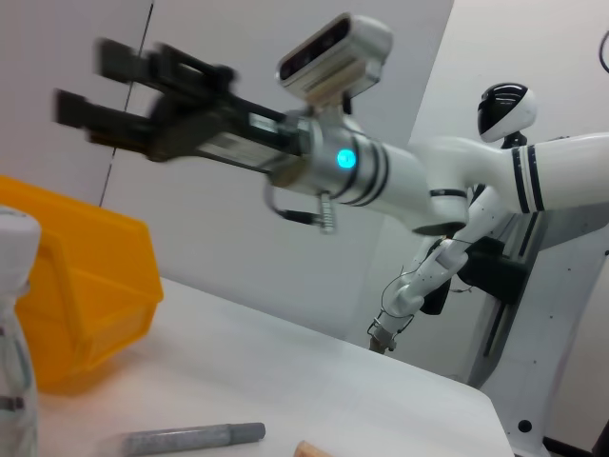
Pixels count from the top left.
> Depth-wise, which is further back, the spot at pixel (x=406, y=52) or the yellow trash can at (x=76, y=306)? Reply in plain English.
It would be the spot at pixel (x=406, y=52).
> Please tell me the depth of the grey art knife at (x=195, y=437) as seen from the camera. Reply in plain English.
The camera is 41 cm from the grey art knife at (x=195, y=437).
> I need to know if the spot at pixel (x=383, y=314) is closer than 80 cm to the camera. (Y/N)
N.
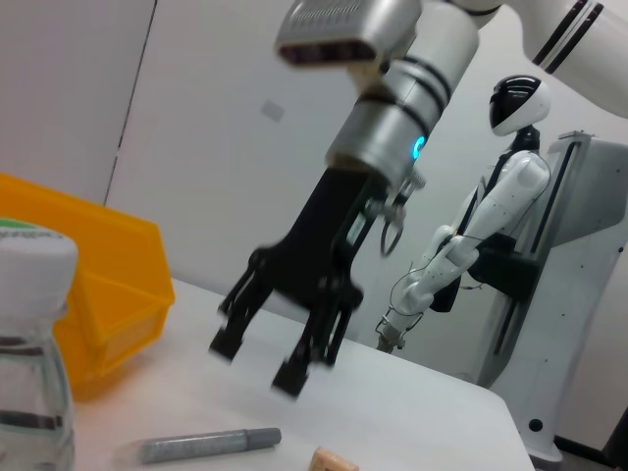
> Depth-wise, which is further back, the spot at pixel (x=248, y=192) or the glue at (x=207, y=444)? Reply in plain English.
It would be the spot at pixel (x=248, y=192).
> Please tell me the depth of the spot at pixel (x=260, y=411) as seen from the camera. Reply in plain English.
The camera is 51 cm from the spot at pixel (x=260, y=411).
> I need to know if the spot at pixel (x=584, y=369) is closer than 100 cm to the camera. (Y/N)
N.
